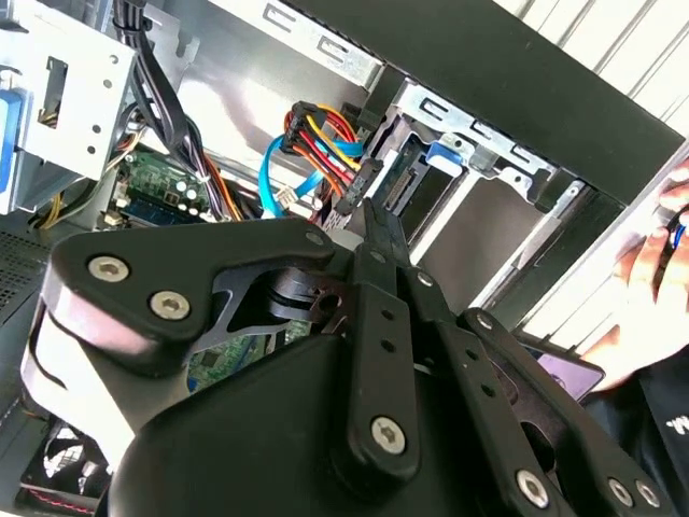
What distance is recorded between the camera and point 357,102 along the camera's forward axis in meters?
0.33

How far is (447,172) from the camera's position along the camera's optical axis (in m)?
0.20

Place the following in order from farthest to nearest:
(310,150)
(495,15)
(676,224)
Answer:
(676,224) → (310,150) → (495,15)

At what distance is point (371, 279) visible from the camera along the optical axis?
0.358ft

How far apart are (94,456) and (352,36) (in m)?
0.38

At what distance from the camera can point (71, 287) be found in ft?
0.22

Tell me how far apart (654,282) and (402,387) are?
420 mm

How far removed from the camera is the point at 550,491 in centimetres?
6.8

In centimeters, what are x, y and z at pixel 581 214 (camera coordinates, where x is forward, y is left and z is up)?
(19.7, -11.1, 1.9)

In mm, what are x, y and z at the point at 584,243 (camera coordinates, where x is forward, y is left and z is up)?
(204, -116, 6)

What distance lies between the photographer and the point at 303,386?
0.07m

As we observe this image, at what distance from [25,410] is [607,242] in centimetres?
55.3

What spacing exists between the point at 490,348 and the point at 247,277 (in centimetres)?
6.4

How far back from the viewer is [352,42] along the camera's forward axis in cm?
15.9

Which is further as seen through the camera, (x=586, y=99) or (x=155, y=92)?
(x=155, y=92)

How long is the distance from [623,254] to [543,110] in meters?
0.33

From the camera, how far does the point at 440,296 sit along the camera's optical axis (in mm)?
122

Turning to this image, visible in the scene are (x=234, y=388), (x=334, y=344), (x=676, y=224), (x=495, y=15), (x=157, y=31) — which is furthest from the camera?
(x=676, y=224)

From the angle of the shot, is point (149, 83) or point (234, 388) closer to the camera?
point (234, 388)

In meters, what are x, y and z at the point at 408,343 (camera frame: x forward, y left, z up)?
(0.088, -0.013, -0.018)

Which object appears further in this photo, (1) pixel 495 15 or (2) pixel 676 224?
(2) pixel 676 224

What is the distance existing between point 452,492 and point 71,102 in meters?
0.19

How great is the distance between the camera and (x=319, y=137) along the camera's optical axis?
18.8 centimetres
